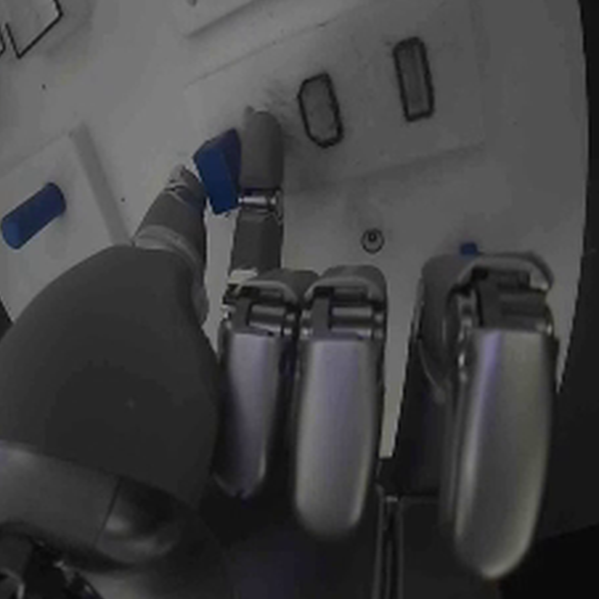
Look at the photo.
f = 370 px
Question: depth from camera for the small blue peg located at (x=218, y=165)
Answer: around 12 centimeters

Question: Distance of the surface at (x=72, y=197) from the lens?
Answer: around 16 centimeters

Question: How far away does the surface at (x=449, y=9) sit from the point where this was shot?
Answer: around 11 centimeters

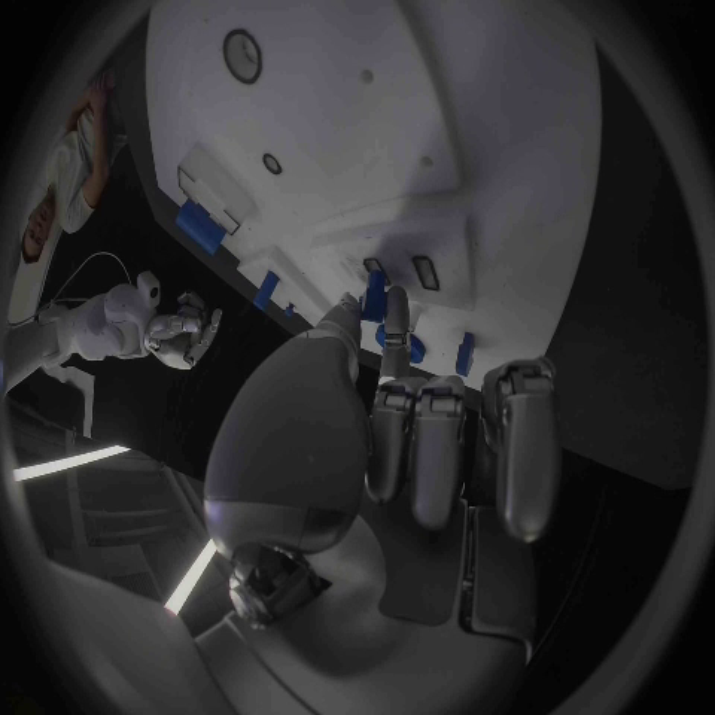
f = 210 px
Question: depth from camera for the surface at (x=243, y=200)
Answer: around 13 centimeters

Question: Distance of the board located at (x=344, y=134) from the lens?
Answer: around 6 centimeters

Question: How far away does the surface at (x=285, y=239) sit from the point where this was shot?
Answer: around 17 centimeters

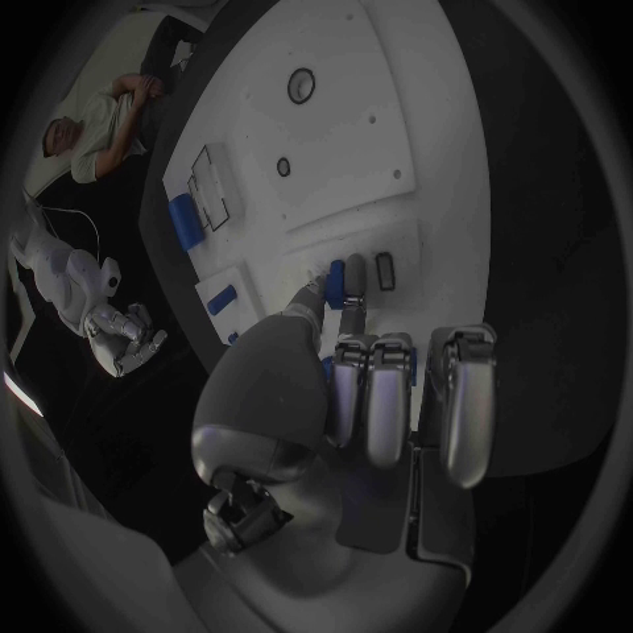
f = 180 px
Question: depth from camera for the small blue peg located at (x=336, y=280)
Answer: around 13 centimeters

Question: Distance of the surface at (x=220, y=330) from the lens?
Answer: around 29 centimeters

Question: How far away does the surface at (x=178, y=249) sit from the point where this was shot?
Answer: around 28 centimeters

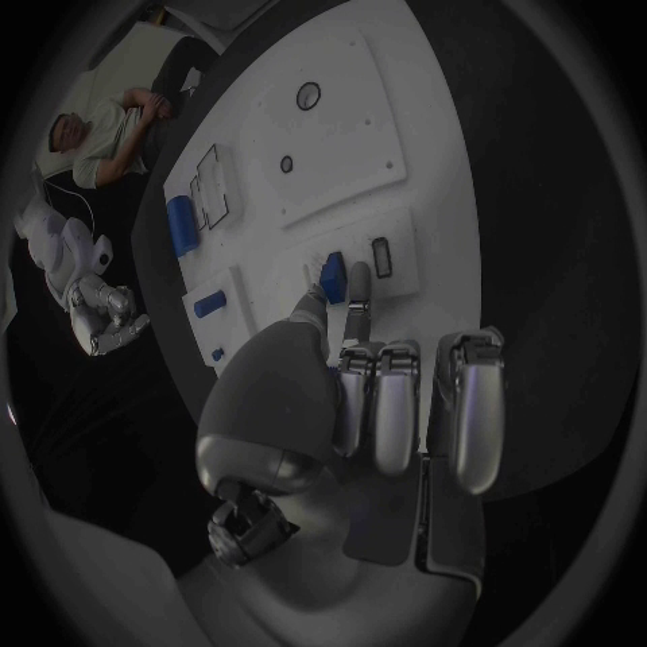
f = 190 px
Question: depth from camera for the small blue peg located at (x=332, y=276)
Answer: around 12 centimeters

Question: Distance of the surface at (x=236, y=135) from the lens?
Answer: around 14 centimeters

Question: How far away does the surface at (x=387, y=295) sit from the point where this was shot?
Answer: around 13 centimeters

